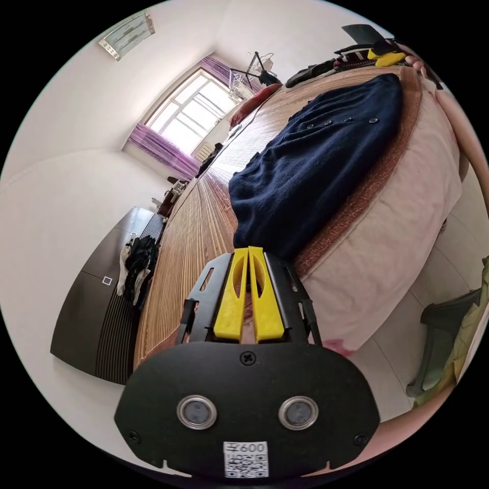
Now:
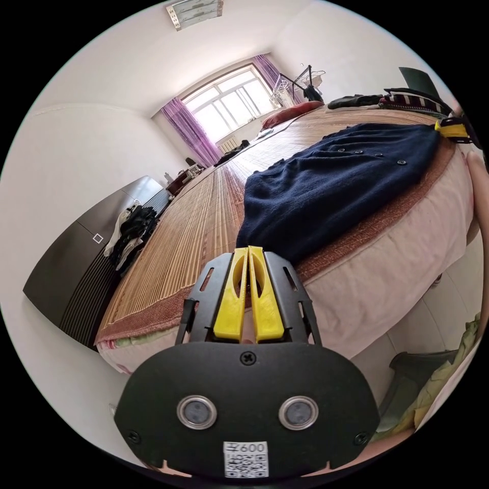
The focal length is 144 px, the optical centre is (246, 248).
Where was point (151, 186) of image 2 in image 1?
[142, 215]
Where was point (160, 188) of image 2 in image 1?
[151, 215]
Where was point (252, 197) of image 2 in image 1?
[238, 200]
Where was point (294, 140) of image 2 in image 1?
[264, 130]
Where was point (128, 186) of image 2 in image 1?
[121, 222]
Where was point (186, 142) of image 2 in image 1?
[162, 163]
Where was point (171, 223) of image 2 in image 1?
[172, 246]
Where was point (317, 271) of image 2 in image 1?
[317, 257]
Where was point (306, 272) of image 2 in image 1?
[307, 261]
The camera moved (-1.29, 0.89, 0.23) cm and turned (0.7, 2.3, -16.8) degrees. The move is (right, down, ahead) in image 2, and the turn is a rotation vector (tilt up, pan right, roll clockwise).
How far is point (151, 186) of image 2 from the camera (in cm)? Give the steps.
Match in image 1: (142, 215)
Lens distortion: too large to triangulate
Estimated depth ≈ 207.6 cm
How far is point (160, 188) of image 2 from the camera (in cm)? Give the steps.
Match in image 1: (151, 215)
Lens distortion: too large to triangulate
Estimated depth ≈ 227.2 cm
